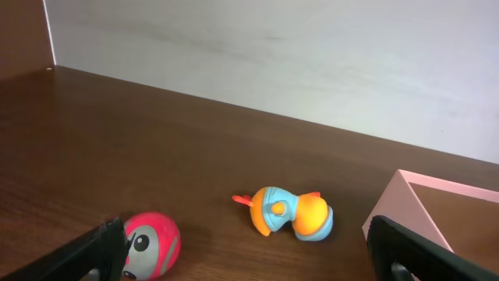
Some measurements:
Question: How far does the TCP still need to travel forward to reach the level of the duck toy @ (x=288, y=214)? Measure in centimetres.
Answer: 15.0cm

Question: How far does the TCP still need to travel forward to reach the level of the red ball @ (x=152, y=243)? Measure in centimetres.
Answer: 7.9cm

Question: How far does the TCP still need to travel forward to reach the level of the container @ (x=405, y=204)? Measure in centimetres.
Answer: 14.4cm

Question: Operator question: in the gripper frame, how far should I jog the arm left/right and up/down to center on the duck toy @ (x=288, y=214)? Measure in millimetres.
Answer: 44mm to the right, 128mm down

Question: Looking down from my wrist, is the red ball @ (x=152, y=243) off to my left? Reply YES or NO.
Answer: YES

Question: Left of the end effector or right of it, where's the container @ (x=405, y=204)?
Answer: right

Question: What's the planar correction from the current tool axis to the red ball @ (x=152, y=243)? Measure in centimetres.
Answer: 8.1cm to the left, 9.7cm down

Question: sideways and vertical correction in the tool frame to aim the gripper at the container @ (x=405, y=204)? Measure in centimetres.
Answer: 16.9cm to the right, 11.0cm down

